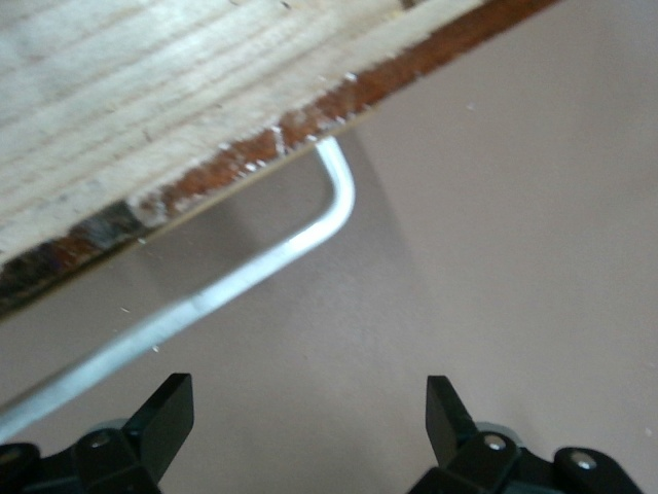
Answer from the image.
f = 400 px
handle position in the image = (258, 262)
